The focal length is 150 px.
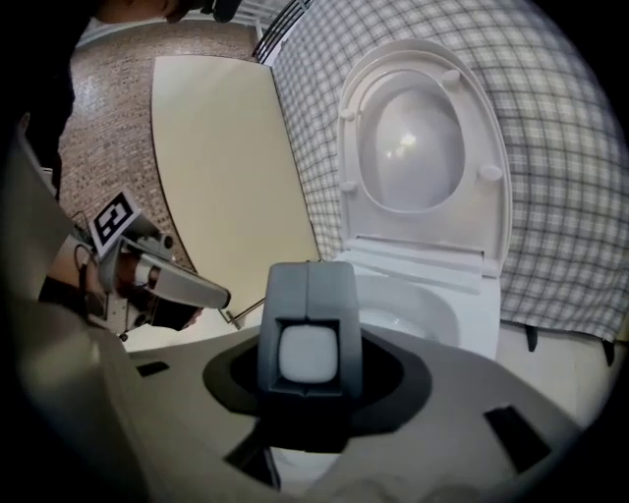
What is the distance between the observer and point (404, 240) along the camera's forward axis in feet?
0.992

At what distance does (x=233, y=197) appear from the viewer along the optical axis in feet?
2.630

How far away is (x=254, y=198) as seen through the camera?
0.883 m

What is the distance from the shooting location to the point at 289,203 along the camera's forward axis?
104.5 centimetres

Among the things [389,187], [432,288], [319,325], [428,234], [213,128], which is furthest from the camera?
[213,128]

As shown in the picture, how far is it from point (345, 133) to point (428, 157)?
211 millimetres

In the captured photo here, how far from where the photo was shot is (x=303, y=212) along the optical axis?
1122 millimetres

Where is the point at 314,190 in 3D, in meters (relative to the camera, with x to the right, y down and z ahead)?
(-0.004, -0.404, 0.969)

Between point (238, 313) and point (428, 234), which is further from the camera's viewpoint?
point (238, 313)

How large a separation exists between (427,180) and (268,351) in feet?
1.268

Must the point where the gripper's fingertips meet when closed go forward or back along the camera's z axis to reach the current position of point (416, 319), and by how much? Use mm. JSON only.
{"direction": "forward", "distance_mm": 156}

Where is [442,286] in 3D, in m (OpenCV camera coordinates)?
(0.221, 0.065, 0.207)

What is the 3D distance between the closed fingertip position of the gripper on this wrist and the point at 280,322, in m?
0.043

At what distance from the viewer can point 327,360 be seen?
0.197 feet

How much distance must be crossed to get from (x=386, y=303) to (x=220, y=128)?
119.0 cm

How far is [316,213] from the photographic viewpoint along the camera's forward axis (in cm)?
106.3

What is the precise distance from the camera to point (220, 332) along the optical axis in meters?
0.767

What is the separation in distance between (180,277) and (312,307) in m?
0.126

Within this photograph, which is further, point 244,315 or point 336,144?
point 244,315

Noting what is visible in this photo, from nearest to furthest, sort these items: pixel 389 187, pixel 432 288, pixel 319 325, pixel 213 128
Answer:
pixel 319 325 < pixel 432 288 < pixel 389 187 < pixel 213 128

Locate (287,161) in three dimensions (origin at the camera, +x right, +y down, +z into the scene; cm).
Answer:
(-20.5, -64.0, 98.0)

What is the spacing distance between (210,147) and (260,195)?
0.428 m

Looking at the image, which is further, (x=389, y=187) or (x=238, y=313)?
(x=238, y=313)

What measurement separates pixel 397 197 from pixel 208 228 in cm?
90.6

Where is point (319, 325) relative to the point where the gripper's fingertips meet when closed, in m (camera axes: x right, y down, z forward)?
(0.009, -0.016, -0.039)

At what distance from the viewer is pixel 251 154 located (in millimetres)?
817

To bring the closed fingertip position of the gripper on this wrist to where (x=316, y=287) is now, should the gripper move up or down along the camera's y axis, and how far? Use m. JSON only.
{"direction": "up", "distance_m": 0.033}
